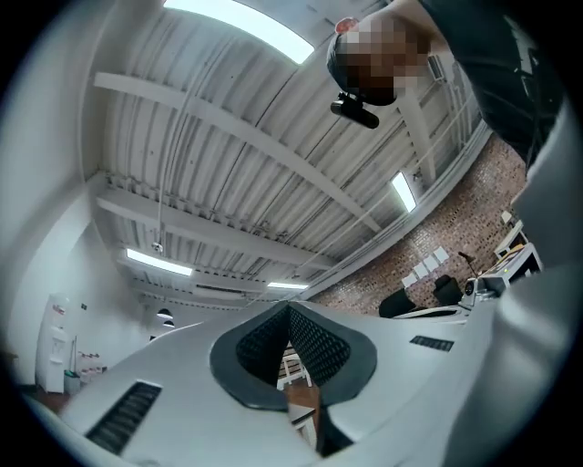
Question: Let me know whether the point at (x=176, y=303) is farther from the camera than 3 m.
Answer: Yes.

Question: what is distance of the point at (x=329, y=109) to the camera
Answer: 1.32 m.

Question: Not the pixel distance, the real one: how far is the point at (x=255, y=256) from the point at (x=242, y=223)?
Answer: 1.10 m.

Question: What is the distance between the camera and the point at (x=242, y=223)?
Answer: 2.33 m.

